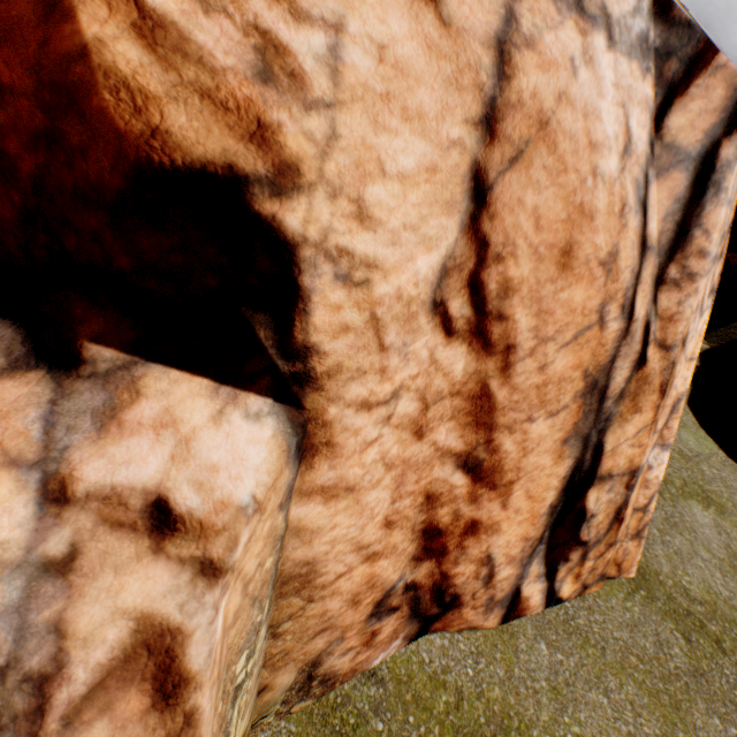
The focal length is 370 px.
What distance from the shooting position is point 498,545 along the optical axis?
4.73 meters

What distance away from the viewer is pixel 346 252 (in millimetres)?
2275

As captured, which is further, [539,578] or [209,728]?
[539,578]

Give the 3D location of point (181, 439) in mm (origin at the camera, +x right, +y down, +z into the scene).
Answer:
(-1024, 387, 2016)

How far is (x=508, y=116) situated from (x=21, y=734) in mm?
4178

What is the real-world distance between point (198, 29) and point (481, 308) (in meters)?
2.58

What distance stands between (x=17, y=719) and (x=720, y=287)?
27651 mm

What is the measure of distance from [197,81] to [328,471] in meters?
2.41

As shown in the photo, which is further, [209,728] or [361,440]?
[361,440]

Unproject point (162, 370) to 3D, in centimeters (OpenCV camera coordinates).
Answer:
(-120, 1, 216)

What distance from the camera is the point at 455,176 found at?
2.57 meters

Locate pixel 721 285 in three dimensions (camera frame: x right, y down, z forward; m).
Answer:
(18.89, -4.47, 19.72)

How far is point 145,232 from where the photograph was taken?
6.00 feet

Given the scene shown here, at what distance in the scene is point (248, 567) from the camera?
6.89 ft

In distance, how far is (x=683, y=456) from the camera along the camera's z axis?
33.7 ft

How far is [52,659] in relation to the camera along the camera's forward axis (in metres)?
1.50

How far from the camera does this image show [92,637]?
61.5 inches

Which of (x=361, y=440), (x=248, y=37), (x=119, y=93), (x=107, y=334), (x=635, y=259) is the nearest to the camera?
(x=119, y=93)

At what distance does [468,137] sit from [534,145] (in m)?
0.75

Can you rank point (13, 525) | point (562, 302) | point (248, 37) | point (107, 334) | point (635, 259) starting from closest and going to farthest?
point (13, 525)
point (248, 37)
point (107, 334)
point (562, 302)
point (635, 259)

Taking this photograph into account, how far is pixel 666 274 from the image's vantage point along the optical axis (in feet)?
15.0

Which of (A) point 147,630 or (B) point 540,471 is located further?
(B) point 540,471

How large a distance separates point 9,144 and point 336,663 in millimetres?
5070
